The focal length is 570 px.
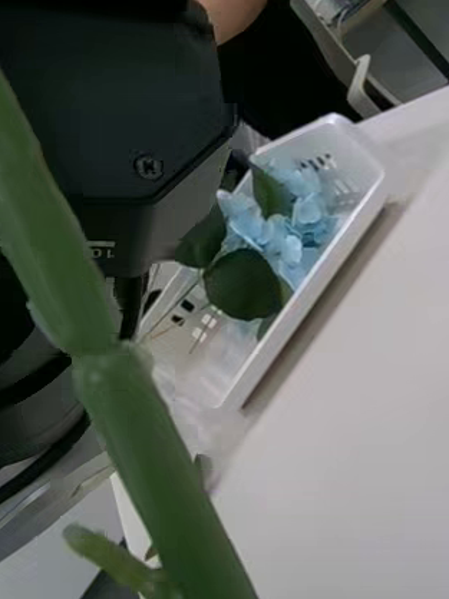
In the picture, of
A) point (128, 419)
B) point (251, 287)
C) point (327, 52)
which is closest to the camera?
point (128, 419)

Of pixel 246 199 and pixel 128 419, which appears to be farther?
pixel 246 199

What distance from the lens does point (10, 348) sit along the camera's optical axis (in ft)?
0.39

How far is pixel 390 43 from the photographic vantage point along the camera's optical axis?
270.5 centimetres

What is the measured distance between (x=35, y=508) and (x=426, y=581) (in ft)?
0.73

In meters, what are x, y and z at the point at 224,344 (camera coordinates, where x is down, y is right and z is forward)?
(0.065, 0.000, 0.799)

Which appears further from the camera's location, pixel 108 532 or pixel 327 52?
pixel 108 532

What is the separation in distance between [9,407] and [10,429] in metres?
0.02

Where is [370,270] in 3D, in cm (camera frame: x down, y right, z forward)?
(-3.1, 15.7, 60.8)

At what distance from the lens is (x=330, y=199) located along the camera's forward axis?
30.05 inches

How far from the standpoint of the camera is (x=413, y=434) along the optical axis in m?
0.39

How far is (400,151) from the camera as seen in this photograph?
750 millimetres

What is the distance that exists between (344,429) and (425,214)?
0.26 meters

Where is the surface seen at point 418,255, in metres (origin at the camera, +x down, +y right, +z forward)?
(-0.042, 0.187, 0.547)

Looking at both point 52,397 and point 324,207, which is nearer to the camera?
point 52,397

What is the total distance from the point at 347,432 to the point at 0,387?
37.5cm

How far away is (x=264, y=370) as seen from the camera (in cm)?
61.6

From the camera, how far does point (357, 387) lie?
488 millimetres

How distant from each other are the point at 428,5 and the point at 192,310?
251.6 cm

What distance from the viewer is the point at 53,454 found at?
0.709 ft

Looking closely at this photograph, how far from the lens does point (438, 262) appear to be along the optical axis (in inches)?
20.06

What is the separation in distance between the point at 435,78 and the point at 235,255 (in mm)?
2537

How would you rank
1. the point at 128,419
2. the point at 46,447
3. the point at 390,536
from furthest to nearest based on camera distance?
the point at 390,536 > the point at 46,447 > the point at 128,419
